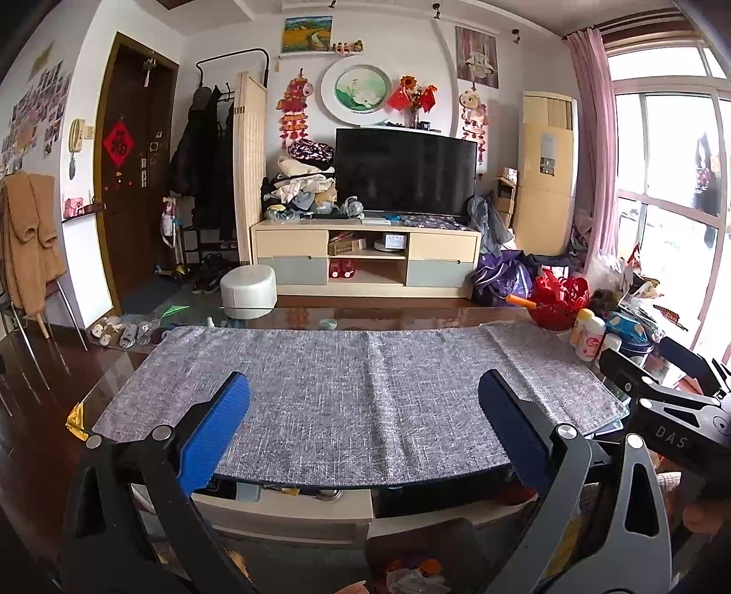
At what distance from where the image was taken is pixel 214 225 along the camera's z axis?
1912 mm

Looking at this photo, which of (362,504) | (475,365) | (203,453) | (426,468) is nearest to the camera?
(203,453)

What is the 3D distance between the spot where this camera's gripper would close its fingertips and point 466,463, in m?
0.315

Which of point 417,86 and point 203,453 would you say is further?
point 417,86

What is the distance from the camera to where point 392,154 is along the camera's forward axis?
6.209ft

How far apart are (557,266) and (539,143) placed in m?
0.939

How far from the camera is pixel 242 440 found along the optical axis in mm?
346

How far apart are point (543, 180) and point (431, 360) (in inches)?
75.46

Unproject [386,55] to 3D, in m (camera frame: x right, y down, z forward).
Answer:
(0.161, -1.937, 1.661)

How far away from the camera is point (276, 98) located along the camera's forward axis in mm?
1754

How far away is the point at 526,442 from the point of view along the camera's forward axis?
0.071 meters

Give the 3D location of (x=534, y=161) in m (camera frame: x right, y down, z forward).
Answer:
(1.270, -1.008, 1.678)

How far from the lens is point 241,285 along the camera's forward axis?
52.55 inches

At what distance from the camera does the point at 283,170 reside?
5.905 ft

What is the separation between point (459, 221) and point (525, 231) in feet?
1.749

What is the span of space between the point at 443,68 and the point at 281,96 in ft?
4.436

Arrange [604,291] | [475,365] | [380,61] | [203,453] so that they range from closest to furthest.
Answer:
[203,453]
[475,365]
[604,291]
[380,61]

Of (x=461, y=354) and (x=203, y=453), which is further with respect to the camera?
(x=461, y=354)

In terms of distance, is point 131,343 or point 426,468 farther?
point 131,343

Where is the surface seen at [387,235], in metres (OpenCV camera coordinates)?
(0.134, -0.371, 1.748)

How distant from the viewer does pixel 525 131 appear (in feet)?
5.349

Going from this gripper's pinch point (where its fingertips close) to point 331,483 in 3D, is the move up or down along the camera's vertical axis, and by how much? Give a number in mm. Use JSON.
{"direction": "down", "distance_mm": 206}

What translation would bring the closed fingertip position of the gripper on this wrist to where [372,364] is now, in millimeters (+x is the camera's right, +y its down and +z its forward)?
(12, 104, 414)

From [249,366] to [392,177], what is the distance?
1.806 metres

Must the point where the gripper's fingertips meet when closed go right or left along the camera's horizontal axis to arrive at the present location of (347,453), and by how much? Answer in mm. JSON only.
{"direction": "left", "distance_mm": 26}

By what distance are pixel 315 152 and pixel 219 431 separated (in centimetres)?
203.8

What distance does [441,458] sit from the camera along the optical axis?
337 millimetres
